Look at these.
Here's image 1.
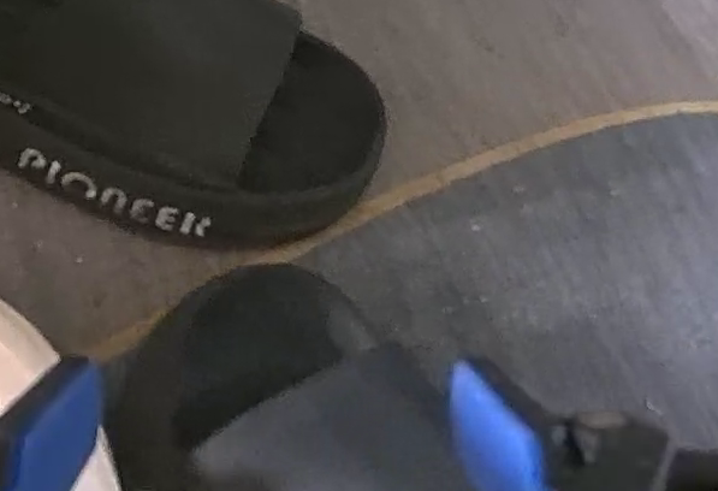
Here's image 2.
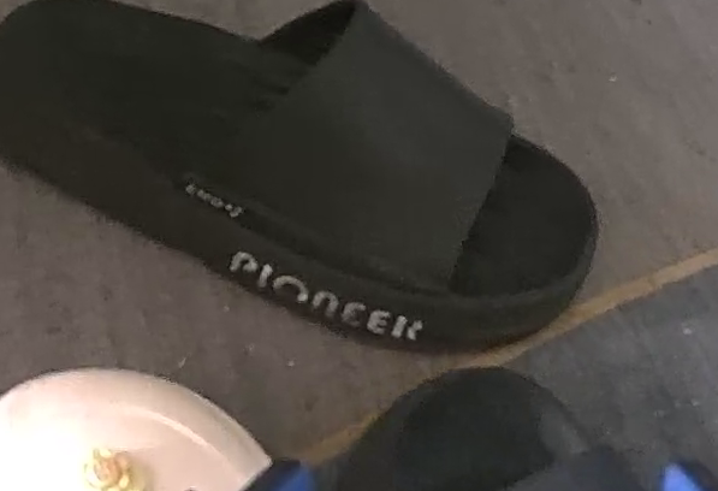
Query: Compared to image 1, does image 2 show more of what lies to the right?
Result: no
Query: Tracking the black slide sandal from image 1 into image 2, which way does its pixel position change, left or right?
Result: right
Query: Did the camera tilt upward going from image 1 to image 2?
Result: yes
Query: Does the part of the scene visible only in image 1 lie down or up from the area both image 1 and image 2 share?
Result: down
